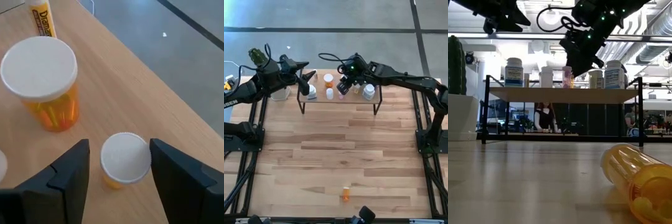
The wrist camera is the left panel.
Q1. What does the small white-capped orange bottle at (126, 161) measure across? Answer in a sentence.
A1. It's about 2.5cm across.

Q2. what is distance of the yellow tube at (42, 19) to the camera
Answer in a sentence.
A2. I'd estimate 16.8cm.

